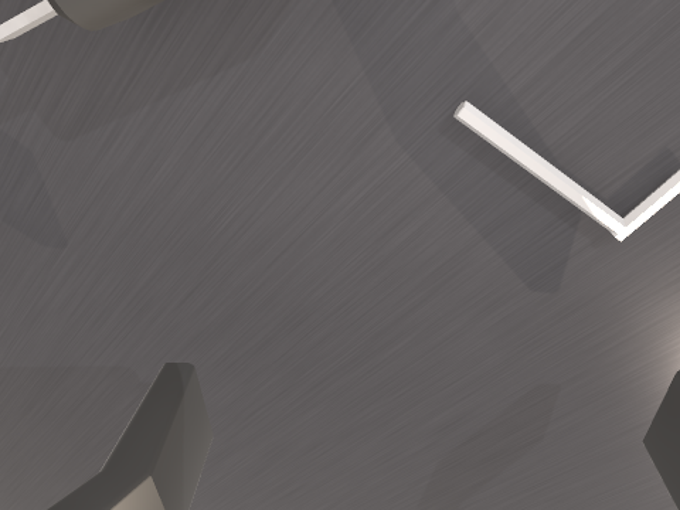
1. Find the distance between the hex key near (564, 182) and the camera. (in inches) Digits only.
3.5
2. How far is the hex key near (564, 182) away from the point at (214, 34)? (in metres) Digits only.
0.066
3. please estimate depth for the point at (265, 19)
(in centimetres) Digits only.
8.3
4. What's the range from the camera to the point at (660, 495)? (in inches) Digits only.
5.7
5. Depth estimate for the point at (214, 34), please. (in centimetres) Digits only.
8.5
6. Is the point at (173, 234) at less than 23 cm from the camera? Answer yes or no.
yes
